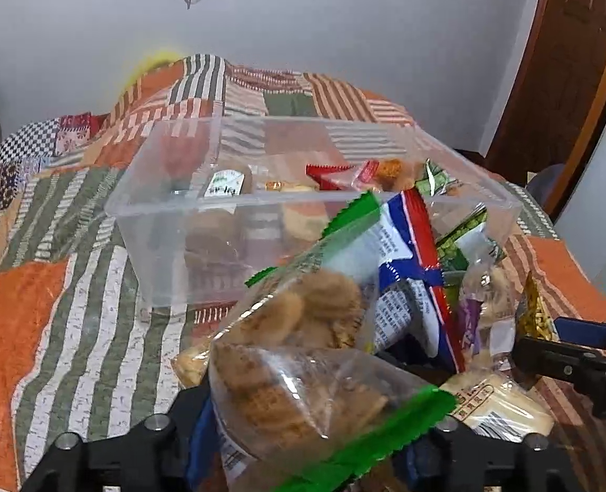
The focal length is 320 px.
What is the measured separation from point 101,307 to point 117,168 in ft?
0.568

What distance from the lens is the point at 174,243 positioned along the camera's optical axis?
0.157m

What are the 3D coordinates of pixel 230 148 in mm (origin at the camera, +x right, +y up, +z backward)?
(-66, 90, -282)

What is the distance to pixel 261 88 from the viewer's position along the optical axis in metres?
0.627

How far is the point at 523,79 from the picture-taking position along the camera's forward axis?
5.237ft

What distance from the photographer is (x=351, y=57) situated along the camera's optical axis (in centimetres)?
147.7

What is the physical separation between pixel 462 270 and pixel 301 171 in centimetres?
19.2

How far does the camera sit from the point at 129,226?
0.144 m

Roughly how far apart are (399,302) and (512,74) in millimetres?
2433

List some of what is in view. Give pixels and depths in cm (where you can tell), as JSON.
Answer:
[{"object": "clear plastic box", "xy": [156, 233]}, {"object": "blue-white-red packet", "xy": [403, 265], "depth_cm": 13.4}, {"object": "clear cookie bag", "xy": [292, 391]}]

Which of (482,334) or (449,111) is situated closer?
(482,334)

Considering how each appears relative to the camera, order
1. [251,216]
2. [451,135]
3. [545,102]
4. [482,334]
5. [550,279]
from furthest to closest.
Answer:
[451,135]
[545,102]
[550,279]
[251,216]
[482,334]

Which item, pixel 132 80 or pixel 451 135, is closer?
pixel 132 80

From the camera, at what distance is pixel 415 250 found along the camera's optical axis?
14.4cm

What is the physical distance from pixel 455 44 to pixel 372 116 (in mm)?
1514

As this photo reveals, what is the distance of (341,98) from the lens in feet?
2.195

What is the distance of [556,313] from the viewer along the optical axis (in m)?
0.212

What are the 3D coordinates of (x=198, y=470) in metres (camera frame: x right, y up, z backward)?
(-0.026, -0.055, -0.063)
